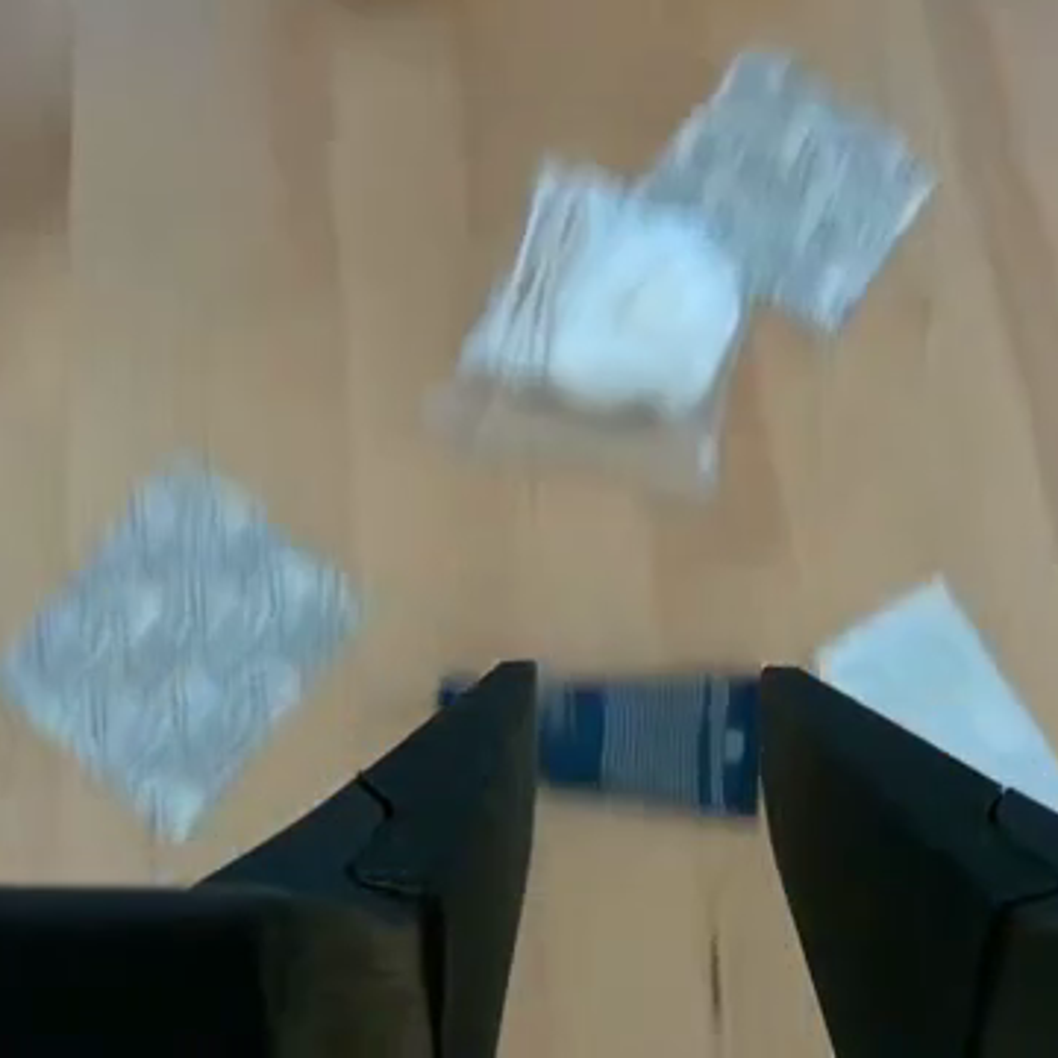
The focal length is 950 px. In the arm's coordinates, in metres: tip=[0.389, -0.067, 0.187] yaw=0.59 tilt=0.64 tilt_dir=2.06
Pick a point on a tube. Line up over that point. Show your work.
Tube: at (639, 736)
Going straight down, the gripper lands at: (550, 779)
Gap right in the picture ~ 0.026 m
Gap up in the picture ~ 0.012 m
Picture right, in the arm's axes = (cos(yaw), sin(yaw)) = (cos(0.59), sin(0.59)) = (0.831, 0.556)
Picture up, in the arm's axes = (-sin(yaw), cos(yaw)) = (-0.556, 0.831)
Move = gap right * picture right + gap up * picture up = 0.026 * (0.831, 0.556) + 0.012 * (-0.556, 0.831) = (0.015, 0.024) m
Goal = tip + move = (0.389, -0.067) + (0.015, 0.024) = (0.404, -0.043) m
Distance to move = sqrt(0.015**2 + 0.024**2) = 0.028 m
Already lined up (within 0.02 m)? 0.028 >= 0.02, so no
